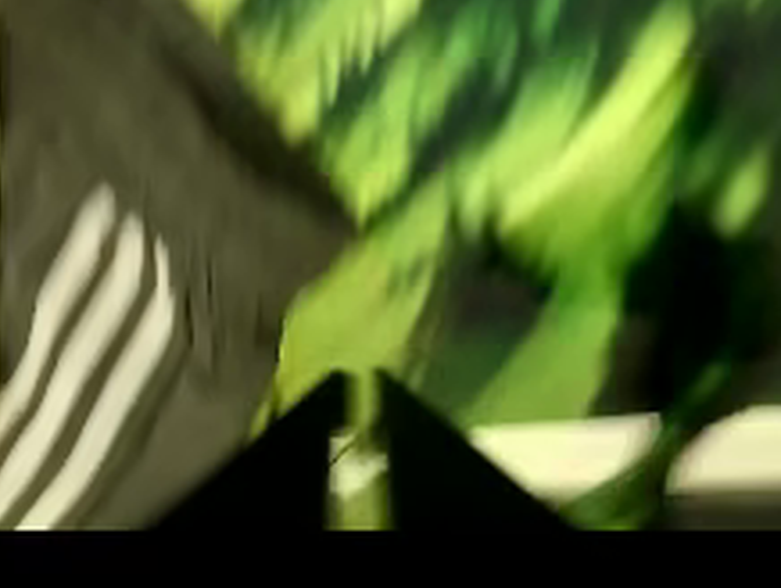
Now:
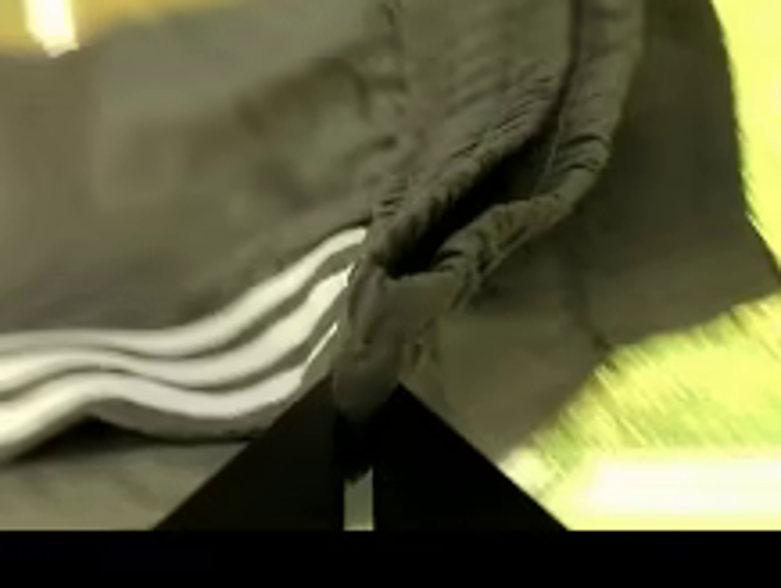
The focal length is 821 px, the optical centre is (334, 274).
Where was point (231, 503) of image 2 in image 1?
on the gripper
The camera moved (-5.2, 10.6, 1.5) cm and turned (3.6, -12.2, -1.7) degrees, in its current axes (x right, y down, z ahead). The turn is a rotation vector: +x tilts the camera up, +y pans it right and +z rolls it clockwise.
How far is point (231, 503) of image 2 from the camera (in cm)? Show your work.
In image 1: it moves with the camera, so can't triangulate
Depth ≈ 13.5 cm
